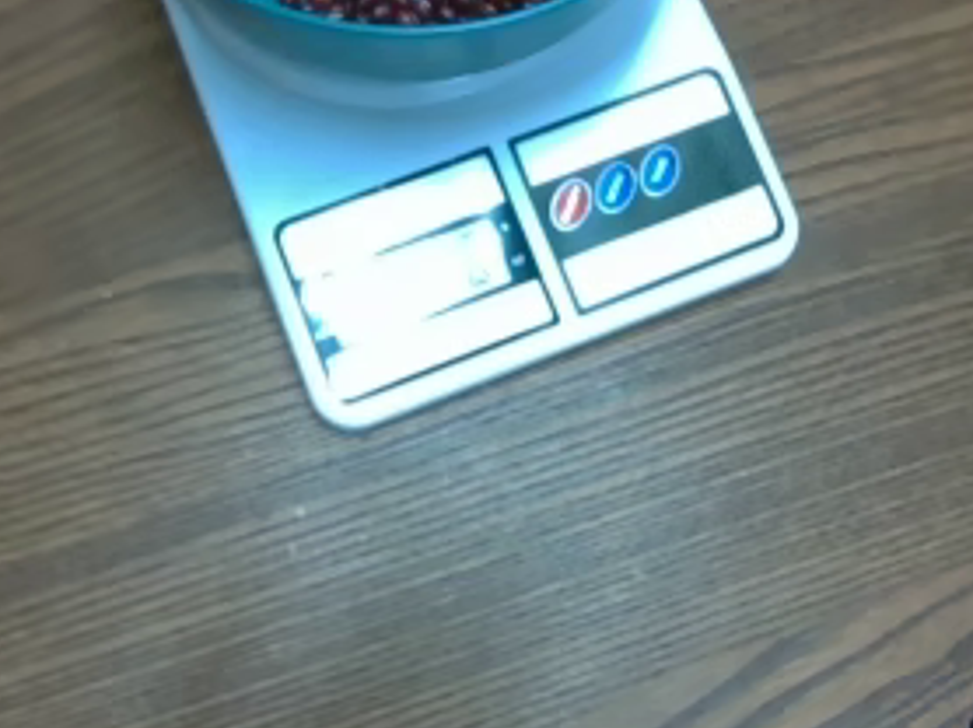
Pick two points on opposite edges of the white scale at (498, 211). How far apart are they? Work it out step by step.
Actual span ≈ 15.0 cm
Opposite edges: (239, 200), (707, 24)
Span in the image = √((707 - 239)² + (200 - 24)²) = 500 px
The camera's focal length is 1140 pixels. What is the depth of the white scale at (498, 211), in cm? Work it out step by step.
Distance from the camera = focal length · actual span / span in the image = 1140 · 15.0 / 500 = 34.2 cm
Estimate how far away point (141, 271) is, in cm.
34.4
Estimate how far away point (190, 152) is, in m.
0.354
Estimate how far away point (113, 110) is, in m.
0.357
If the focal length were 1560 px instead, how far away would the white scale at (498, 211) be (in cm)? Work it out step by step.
Distance from the camera = focal length · actual span / span in the image = 1560 · 15.0 / 500 = 46.8 cm
